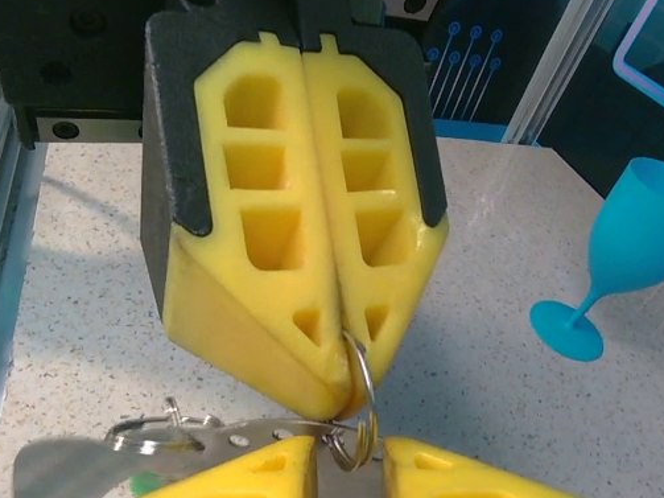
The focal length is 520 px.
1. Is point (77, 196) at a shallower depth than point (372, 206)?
no
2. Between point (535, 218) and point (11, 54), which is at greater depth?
point (535, 218)
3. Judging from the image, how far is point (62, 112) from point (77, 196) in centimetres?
approx. 38.4 cm
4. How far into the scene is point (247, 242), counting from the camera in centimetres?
approx. 8.6 cm
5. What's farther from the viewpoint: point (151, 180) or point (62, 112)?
point (62, 112)
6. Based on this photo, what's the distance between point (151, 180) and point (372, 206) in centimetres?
approx. 3.9 cm
